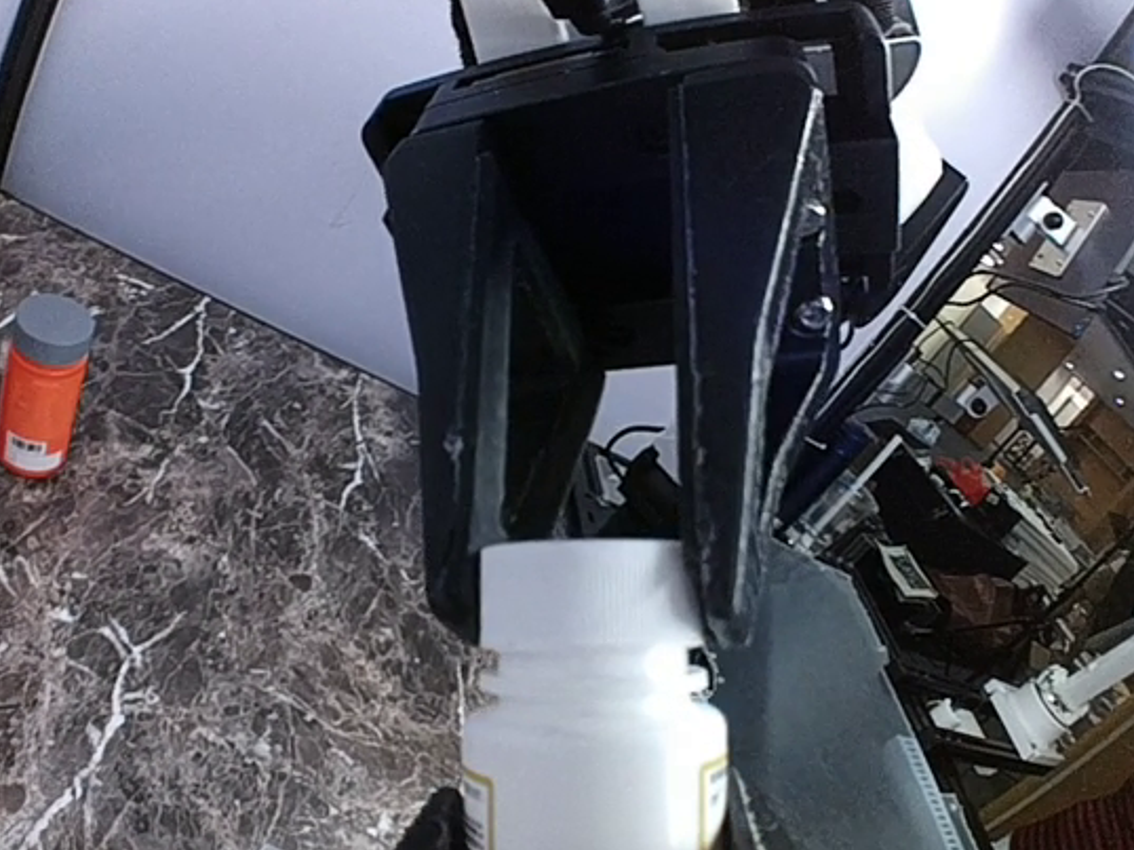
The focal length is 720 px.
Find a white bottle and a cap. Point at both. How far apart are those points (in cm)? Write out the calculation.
White bottle: at (595, 754), depth ≈ 7.2 cm
Cap: at (572, 595), depth ≈ 7.8 cm
Difference across the image ≈ 1.7 cm
Depth difference = 7.8 - 7.2 = 0.6 cm
Straight-line distance = sqrt(difference across the image^2 + depth difference^2) = sqrt(1.7^2 + 0.6^2) = 1.8 cm
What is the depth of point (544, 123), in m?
0.11
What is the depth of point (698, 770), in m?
0.07
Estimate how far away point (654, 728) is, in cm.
7.3
